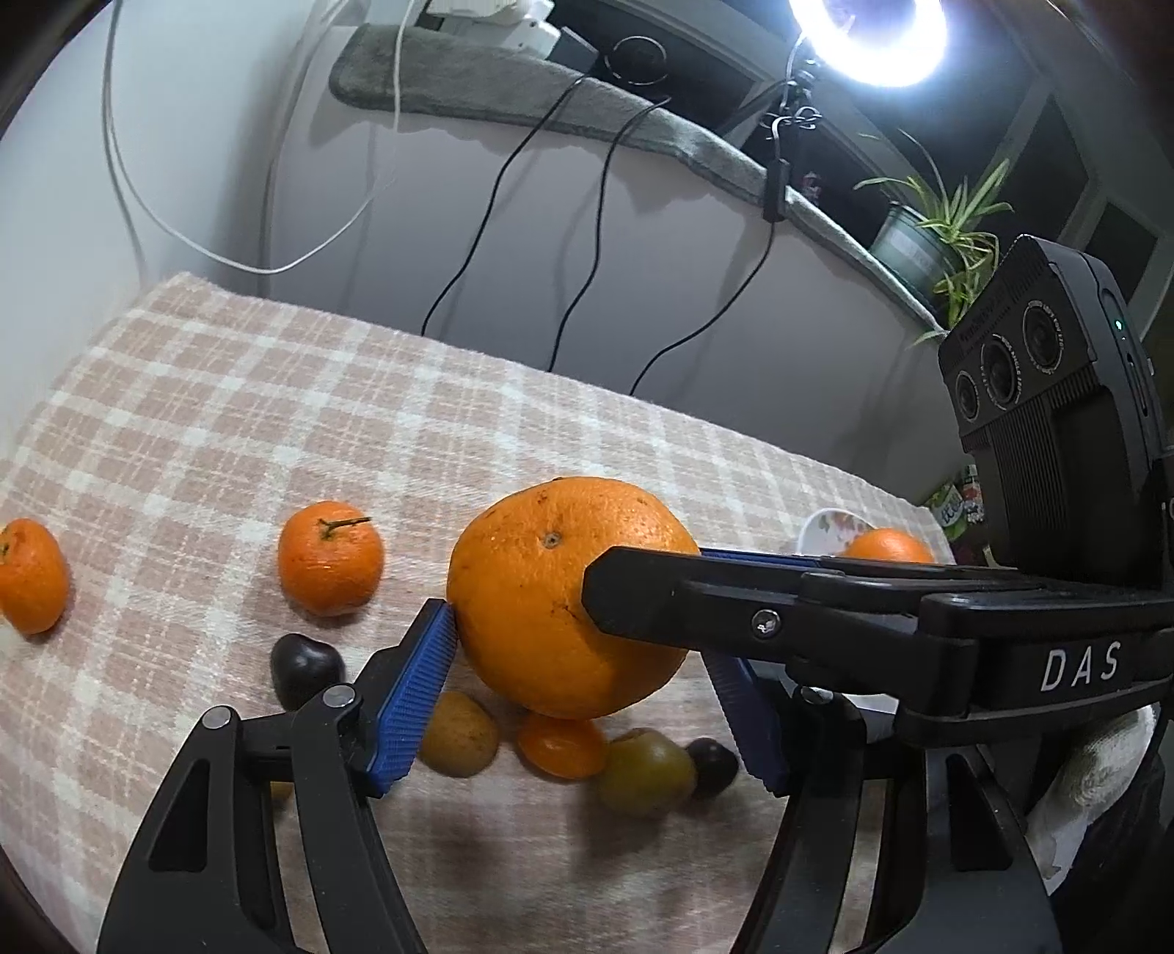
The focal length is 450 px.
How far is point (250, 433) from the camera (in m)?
0.157
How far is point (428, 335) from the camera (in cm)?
44.0
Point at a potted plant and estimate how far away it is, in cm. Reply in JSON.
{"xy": [927, 243], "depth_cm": 41.2}
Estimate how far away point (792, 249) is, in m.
0.390
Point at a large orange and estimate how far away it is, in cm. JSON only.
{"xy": [519, 561], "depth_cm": 10.9}
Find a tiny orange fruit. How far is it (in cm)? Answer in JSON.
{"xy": [328, 548], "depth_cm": 11.9}
